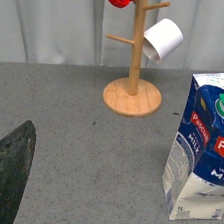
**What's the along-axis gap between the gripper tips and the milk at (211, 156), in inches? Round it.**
5

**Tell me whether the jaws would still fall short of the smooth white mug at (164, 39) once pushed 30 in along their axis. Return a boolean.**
false

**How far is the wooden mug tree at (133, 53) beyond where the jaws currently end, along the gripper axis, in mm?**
397

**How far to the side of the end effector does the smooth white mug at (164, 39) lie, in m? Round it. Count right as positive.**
+0.08

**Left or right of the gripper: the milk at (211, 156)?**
right

